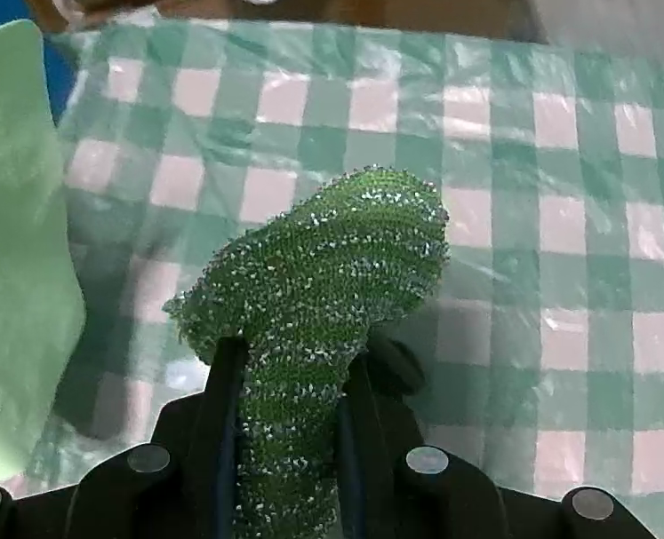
**Can you see whether pixel (276,257) or pixel (604,502) is farther from the camera?**
pixel (276,257)

**What is the depth value of pixel (560,39), in cm? Number only.**
81.9

**For the log: distance between pixel (545,391) and pixel (456,77), in cm? Number only.**
19.9

**Depth check: which is nearer the camera, pixel (545,391) or pixel (282,140)?**
pixel (545,391)

